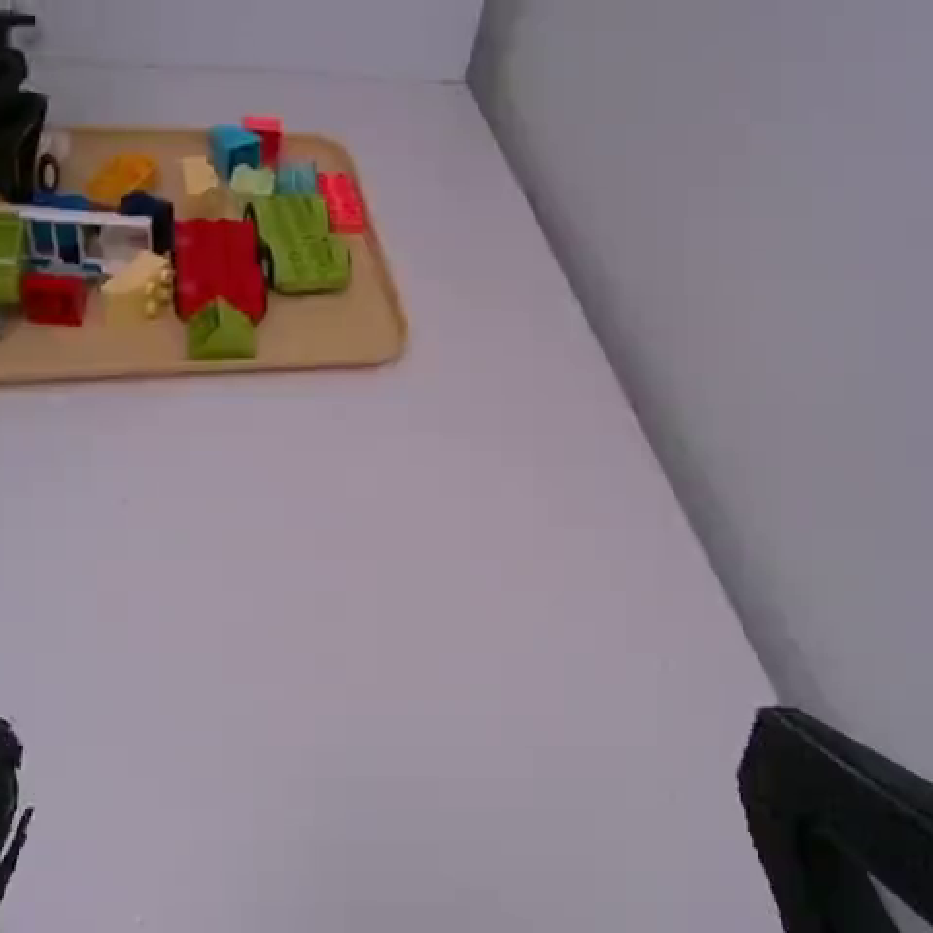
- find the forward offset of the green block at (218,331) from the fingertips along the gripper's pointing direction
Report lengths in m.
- 0.405m ahead.
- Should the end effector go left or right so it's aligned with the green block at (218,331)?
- Left, I think.
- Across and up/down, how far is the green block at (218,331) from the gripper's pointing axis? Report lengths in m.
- It's 0.105m to the left and 0.056m down in the gripper's frame.
